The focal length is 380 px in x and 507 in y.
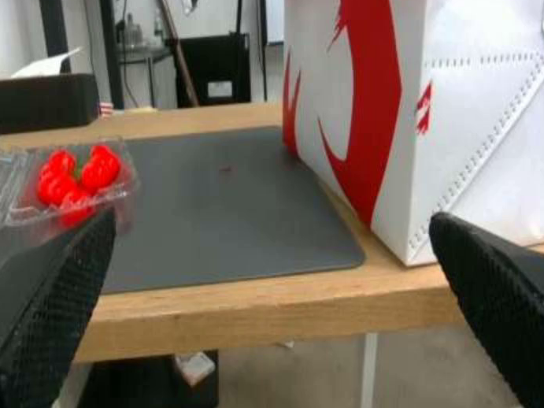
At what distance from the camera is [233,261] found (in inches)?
10.47

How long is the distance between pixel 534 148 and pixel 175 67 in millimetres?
2642

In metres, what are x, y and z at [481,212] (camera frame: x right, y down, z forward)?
(0.127, 0.004, 0.244)

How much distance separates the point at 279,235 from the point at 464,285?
0.194 m

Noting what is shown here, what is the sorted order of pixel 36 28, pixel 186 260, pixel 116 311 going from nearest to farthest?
pixel 116 311
pixel 186 260
pixel 36 28

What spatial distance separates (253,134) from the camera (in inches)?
22.88

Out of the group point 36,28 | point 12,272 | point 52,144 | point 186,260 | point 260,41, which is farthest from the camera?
point 260,41

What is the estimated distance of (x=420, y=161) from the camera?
234 millimetres

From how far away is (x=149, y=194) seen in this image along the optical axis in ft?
1.250

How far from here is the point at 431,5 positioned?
0.210 metres

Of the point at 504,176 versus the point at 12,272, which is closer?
the point at 12,272

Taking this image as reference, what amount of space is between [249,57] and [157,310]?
2646mm

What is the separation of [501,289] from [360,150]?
0.201m

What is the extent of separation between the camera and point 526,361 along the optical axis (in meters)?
0.090

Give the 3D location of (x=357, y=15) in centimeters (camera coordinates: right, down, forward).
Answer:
(6.0, -10.0, 27.5)

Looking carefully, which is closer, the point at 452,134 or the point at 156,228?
the point at 452,134

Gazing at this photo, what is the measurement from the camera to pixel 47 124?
27.59 inches

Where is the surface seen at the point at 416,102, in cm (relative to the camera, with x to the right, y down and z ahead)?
(8.3, -4.4, 22.7)

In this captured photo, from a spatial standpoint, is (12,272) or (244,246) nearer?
(12,272)

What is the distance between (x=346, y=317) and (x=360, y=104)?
4.72 inches

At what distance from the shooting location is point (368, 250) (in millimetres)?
275

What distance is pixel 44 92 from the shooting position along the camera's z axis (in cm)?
68.6

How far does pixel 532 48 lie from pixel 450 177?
0.065 metres
